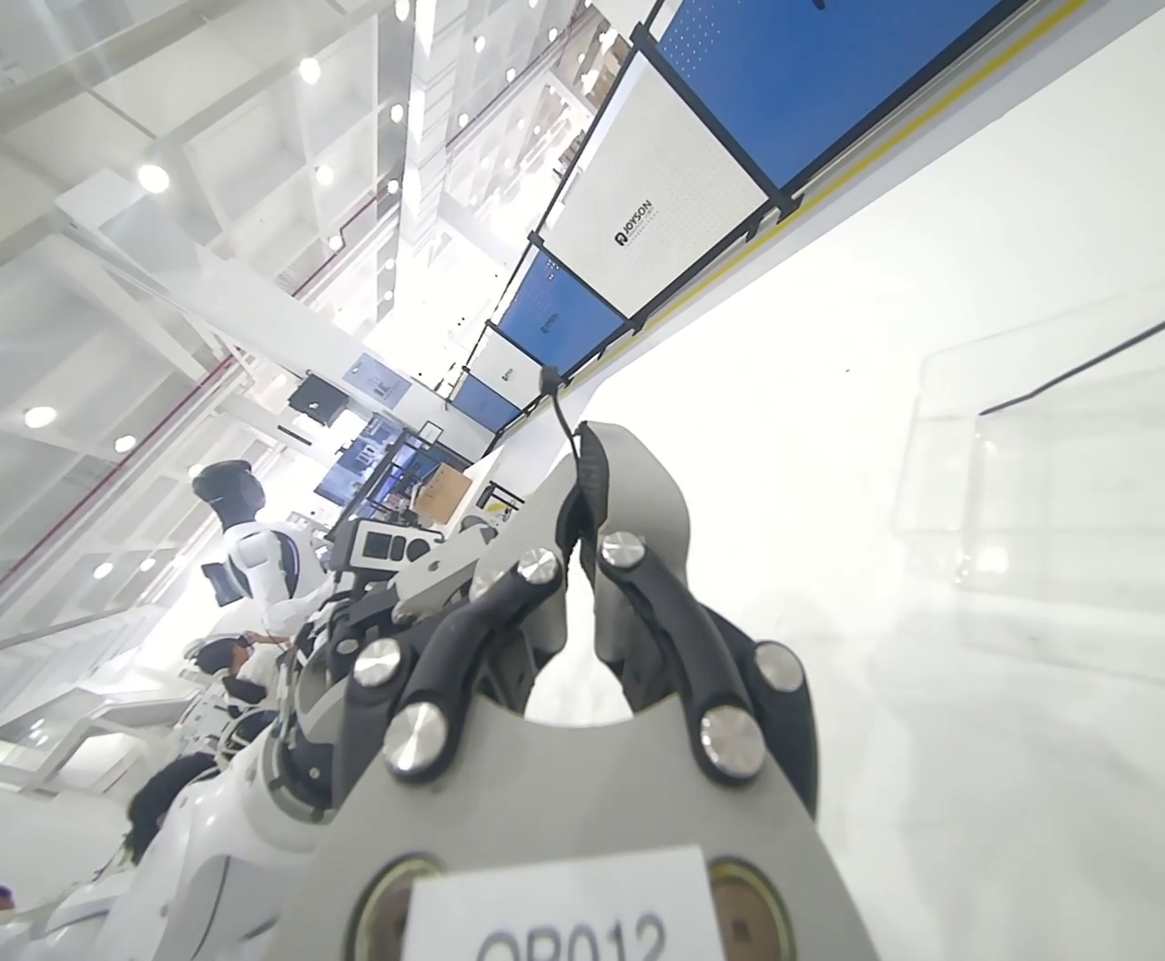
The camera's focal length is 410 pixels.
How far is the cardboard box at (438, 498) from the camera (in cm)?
171.6
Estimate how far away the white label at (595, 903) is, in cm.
4.5
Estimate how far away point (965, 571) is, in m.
0.164
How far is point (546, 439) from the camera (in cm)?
358.1
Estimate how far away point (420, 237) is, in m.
5.489
